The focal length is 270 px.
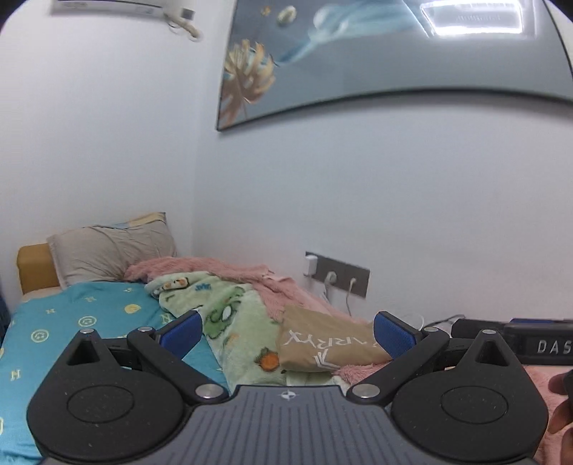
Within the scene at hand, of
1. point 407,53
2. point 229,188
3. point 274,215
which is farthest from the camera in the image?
point 229,188

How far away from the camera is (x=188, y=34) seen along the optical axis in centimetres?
122.8

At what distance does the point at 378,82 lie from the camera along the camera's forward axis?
604 millimetres

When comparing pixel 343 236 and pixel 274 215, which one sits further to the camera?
pixel 274 215

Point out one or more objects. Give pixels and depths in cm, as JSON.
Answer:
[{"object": "green fleece blanket", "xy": [236, 315], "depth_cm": 66.7}, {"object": "tan garment", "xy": [330, 341], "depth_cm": 48.5}]

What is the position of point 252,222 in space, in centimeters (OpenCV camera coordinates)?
(-14.5, -11.6, 111.7)

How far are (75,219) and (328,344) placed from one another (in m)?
1.49

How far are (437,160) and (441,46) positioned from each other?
326 mm

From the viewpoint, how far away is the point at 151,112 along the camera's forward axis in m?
1.26

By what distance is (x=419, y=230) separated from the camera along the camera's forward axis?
607mm

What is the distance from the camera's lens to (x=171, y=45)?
1191mm

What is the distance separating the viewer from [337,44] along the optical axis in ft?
2.18

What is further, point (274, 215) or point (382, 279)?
point (274, 215)

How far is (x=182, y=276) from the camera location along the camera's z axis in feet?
3.22

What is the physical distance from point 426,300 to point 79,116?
5.931 ft

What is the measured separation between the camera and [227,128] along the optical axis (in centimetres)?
117.2

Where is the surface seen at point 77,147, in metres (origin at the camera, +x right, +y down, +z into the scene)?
(-1.169, -0.574, 1.055)

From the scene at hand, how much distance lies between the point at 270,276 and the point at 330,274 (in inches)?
7.43
